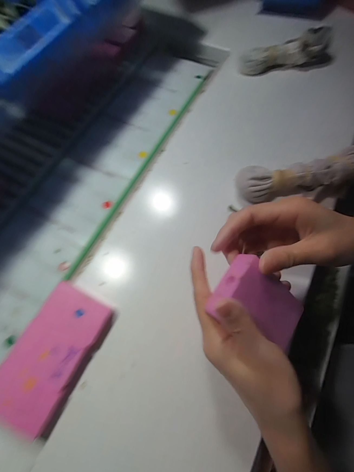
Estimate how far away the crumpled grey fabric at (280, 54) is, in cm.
36.2
